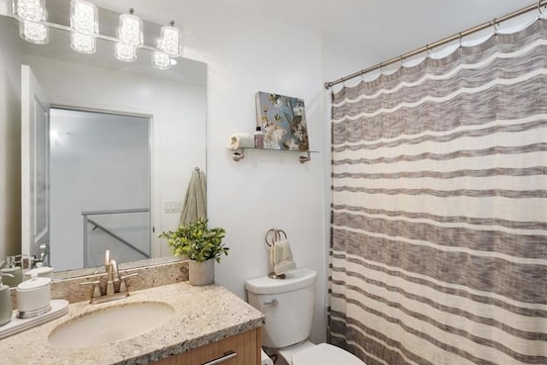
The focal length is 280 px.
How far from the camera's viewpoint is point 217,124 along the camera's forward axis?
61.8 inches

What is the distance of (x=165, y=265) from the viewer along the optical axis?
1.38 metres

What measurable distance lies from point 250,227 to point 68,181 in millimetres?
923

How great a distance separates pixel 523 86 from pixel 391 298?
114 centimetres

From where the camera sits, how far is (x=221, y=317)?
1053mm

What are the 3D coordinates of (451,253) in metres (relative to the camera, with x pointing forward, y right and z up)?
(1.33, 0.82, -0.33)

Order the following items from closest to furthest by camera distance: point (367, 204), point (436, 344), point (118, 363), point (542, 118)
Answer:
point (118, 363) < point (542, 118) < point (436, 344) < point (367, 204)

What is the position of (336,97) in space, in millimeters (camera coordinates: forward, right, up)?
(1936, 422, 570)

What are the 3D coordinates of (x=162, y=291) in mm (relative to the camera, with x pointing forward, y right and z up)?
(1303, -518, -508)

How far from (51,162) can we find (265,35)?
1.33 meters

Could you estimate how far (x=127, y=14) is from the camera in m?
1.31

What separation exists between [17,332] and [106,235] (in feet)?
1.49

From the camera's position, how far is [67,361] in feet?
2.56

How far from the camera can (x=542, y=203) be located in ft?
3.55

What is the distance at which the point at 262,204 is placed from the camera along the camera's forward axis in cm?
172

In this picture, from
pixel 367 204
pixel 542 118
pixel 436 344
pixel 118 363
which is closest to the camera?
pixel 118 363

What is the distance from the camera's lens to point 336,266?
6.22 ft

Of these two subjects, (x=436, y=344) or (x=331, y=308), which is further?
(x=331, y=308)

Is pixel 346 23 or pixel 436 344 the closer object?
pixel 436 344

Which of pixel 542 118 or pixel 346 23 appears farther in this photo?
pixel 346 23

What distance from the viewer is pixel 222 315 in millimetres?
1069

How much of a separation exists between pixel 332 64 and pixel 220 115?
97 cm

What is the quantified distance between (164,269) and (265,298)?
0.55 meters
